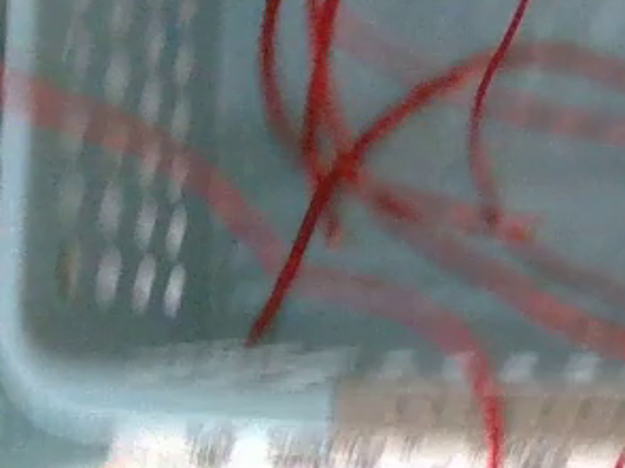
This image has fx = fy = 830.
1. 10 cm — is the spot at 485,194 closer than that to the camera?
no
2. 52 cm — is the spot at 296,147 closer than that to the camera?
yes
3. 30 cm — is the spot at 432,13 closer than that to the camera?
yes
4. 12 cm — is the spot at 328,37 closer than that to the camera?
no
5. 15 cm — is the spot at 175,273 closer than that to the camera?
no
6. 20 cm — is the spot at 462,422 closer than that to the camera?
yes
